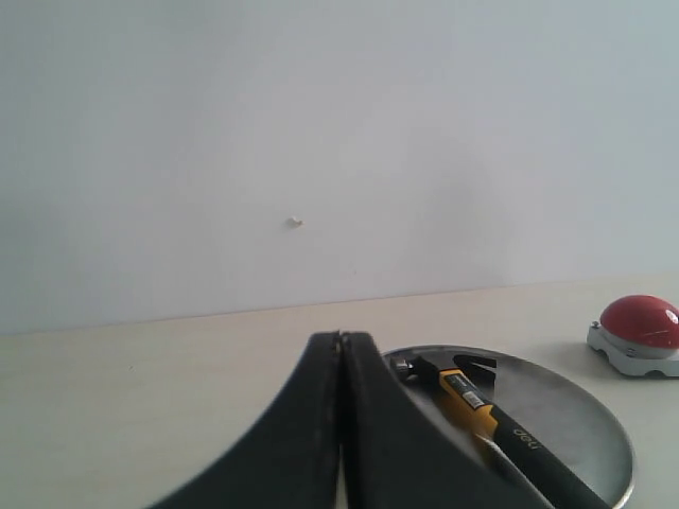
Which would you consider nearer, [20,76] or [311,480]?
[311,480]

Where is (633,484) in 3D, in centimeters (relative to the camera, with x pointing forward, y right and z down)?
(40.0, 22.5, 19.2)

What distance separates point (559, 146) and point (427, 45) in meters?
0.253

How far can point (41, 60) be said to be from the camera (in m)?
0.554

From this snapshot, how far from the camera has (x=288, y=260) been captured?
0.700 m

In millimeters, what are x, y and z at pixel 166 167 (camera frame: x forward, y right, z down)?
(621, -203, -76)

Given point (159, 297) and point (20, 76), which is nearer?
point (20, 76)

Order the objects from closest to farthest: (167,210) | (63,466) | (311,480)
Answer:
(311,480)
(63,466)
(167,210)

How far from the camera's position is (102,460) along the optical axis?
1.417 feet

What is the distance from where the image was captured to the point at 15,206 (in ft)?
1.950

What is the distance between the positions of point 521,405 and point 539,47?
1.500 feet

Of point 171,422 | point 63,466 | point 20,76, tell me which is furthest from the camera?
point 20,76

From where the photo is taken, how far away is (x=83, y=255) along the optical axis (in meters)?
0.630

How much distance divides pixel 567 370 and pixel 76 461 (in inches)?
19.20

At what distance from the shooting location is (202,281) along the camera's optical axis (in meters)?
0.680

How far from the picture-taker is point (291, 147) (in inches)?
25.62

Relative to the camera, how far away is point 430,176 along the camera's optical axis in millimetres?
713

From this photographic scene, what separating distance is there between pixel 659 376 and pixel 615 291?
0.259 metres

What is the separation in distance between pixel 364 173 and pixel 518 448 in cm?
38.7

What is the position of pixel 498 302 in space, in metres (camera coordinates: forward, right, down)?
(0.753, 0.231, 0.103)

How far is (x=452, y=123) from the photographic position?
0.695 metres

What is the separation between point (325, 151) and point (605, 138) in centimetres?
41.6
